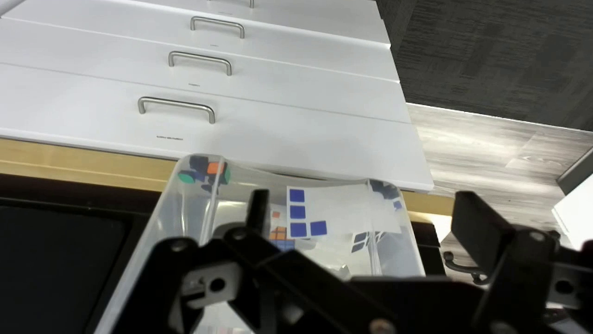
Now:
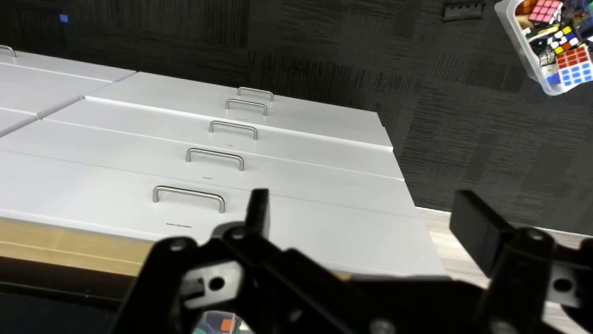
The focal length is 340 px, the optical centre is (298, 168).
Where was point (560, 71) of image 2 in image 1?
out of view
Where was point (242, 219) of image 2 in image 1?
[233, 129]
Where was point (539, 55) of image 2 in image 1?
out of view
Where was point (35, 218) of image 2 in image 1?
[21, 134]
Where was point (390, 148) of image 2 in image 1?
[387, 45]
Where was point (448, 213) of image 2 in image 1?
[441, 110]
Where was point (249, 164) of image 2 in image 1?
[237, 68]
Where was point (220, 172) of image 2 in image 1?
[207, 78]
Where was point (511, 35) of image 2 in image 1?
out of view
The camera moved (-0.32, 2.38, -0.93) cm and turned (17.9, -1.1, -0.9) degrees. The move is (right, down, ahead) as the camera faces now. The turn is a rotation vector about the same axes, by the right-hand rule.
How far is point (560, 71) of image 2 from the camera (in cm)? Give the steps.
Same point in image 1: out of view, so can't triangulate
Estimated depth ~ 96.9 cm
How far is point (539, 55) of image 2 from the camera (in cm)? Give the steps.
Same point in image 1: out of view, so can't triangulate
Estimated depth ~ 98.4 cm
